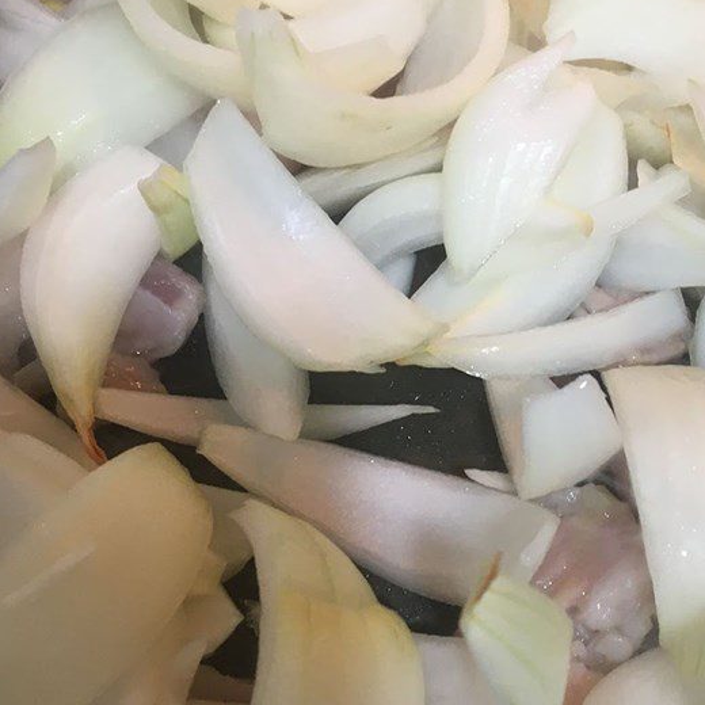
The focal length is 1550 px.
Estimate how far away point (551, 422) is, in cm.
27.3
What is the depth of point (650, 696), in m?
0.260
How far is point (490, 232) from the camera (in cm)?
27.6
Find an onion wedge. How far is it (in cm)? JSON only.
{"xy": [389, 510], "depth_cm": 27.4}
